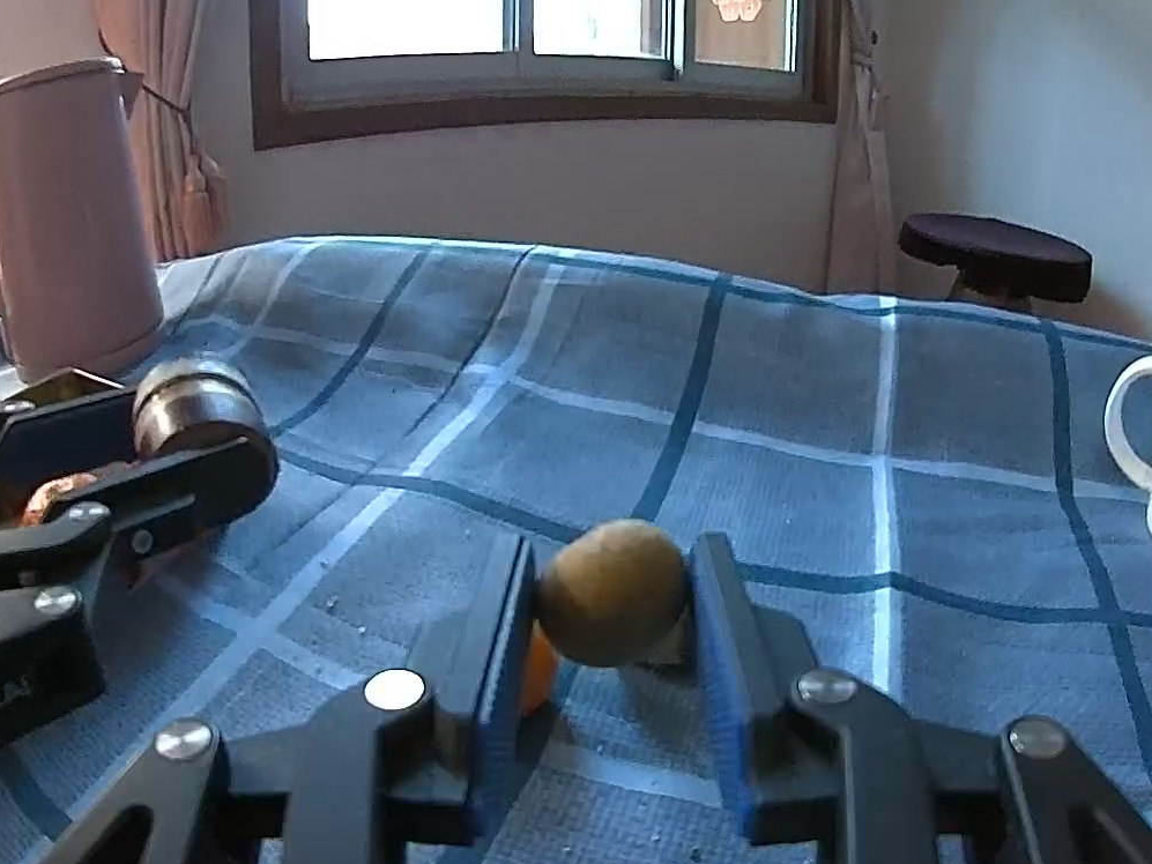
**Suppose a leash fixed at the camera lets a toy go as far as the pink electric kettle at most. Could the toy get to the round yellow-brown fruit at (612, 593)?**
yes

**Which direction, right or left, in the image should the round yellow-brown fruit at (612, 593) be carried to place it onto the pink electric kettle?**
left

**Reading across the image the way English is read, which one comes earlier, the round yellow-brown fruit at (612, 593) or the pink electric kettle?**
the pink electric kettle

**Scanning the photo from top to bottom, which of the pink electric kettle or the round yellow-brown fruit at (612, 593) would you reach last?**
the round yellow-brown fruit

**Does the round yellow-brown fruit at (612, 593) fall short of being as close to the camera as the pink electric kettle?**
no

